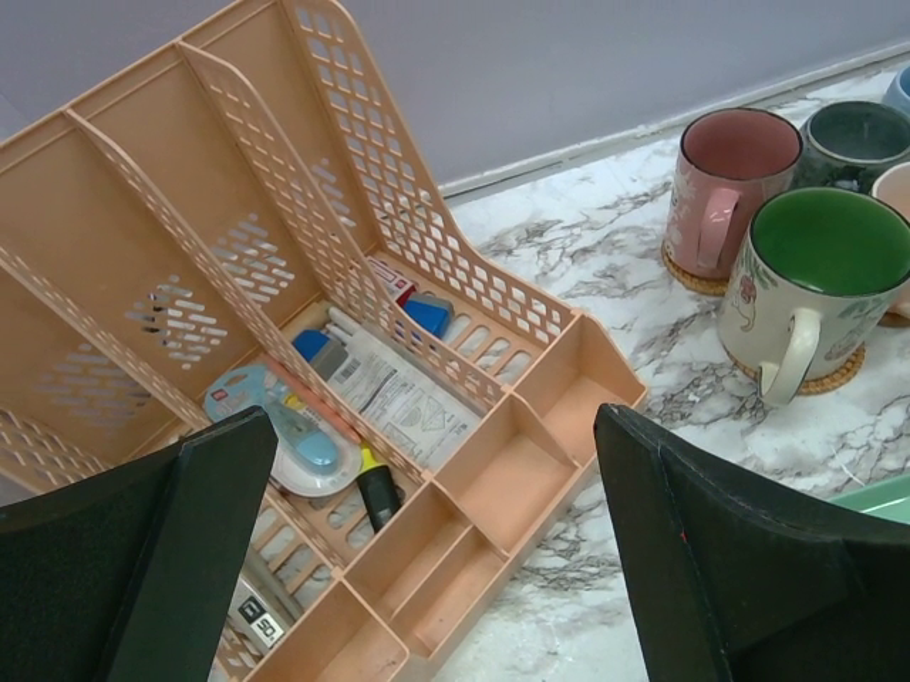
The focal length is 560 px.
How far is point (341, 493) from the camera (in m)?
0.450
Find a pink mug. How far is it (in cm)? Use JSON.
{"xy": [737, 152], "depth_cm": 45.2}
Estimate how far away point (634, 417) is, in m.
0.129
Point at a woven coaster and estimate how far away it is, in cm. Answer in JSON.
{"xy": [713, 287], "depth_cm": 49.7}
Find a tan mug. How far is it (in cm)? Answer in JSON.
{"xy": [883, 191], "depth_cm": 42.1}
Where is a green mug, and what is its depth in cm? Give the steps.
Location: (822, 262)
Edges: (744, 241), (867, 333)
Size in the image = sqrt((867 - 744)^2 + (333 - 241)^2) = 154 px
Actual size ≈ 10.4 cm
Depth = focal length * actual size / size in the image = 560 * 10.4 / 154 = 37.8 cm
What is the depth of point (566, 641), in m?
0.371
